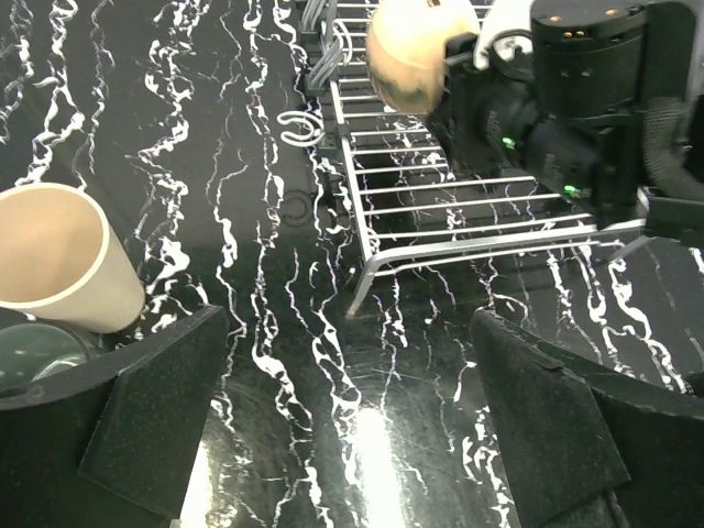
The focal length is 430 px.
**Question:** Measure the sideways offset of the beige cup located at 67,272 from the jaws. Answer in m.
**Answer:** left: 0.230 m

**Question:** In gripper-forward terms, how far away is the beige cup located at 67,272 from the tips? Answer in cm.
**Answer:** 13.6 cm

